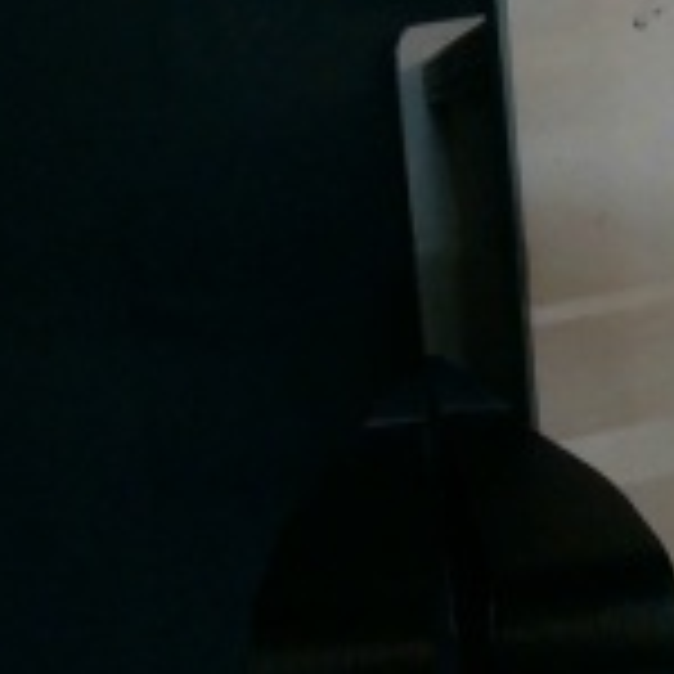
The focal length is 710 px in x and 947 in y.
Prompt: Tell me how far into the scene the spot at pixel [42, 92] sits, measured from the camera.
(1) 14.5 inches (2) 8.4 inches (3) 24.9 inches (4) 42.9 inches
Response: (2)

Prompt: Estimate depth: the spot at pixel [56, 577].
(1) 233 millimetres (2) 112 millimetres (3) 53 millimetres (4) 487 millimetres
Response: (1)

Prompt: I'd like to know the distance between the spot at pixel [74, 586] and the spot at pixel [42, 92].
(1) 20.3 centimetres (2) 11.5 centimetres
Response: (2)

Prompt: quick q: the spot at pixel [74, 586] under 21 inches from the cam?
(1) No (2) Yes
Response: (2)

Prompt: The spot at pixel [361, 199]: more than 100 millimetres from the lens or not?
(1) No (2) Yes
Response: (2)

